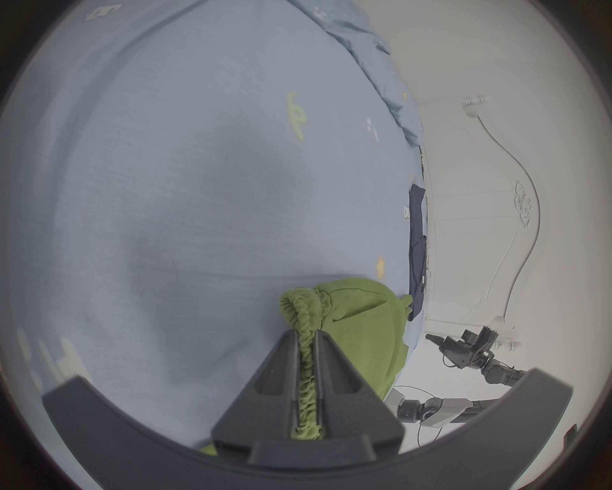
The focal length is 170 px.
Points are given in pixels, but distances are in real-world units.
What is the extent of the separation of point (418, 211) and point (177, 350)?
658 millimetres

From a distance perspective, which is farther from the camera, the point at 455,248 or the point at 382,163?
the point at 455,248

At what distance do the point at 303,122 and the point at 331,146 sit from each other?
4.0cm

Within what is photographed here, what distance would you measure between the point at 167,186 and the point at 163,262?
36 mm

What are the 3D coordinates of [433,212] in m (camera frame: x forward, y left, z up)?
(0.760, -0.695, 0.182)

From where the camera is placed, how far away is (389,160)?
30.1 centimetres

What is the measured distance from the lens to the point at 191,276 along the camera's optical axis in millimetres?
70

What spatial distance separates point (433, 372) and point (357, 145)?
1053 mm

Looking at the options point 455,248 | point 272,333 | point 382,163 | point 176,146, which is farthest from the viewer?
point 455,248

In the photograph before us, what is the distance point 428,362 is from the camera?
620mm

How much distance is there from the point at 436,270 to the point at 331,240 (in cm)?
88.9

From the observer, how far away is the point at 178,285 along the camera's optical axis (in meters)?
0.066

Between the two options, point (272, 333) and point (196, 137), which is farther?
point (272, 333)

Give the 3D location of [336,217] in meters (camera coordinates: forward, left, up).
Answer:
(0.156, -0.029, 0.027)

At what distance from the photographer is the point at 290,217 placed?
116 mm

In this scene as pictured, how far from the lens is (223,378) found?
7.7cm

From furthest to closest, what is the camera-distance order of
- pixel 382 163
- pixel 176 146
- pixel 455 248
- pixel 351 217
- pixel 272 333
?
pixel 455 248 → pixel 382 163 → pixel 351 217 → pixel 272 333 → pixel 176 146

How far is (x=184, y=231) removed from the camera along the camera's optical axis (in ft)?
0.224

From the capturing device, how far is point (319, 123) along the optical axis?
142 mm

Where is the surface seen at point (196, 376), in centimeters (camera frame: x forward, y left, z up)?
(6.6, 6.0, -7.2)

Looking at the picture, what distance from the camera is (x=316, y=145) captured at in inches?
5.38

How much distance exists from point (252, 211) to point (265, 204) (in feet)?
0.033

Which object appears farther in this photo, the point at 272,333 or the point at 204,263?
the point at 272,333
